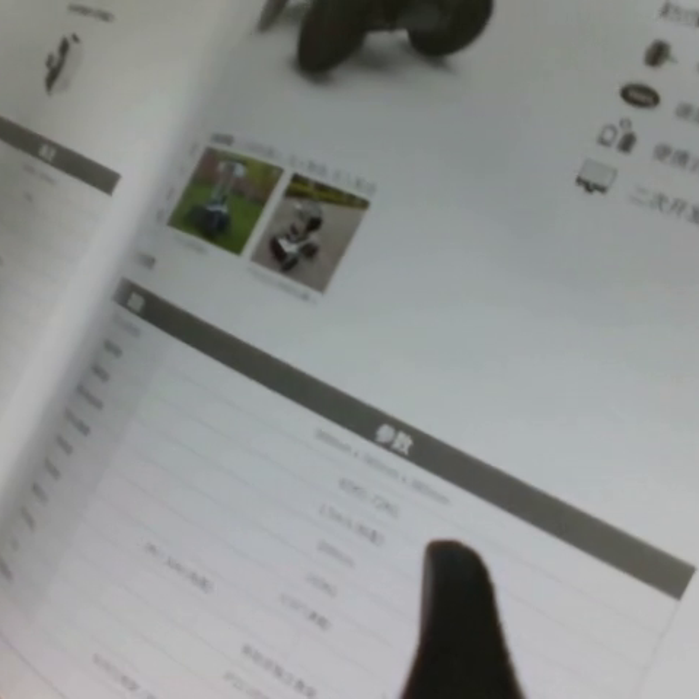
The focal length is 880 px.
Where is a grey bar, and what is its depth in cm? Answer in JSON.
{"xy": [594, 538], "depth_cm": 19.3}
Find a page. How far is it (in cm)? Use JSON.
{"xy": [436, 299], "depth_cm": 21.7}
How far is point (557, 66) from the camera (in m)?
0.217
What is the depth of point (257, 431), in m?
0.230
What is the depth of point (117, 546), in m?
0.245
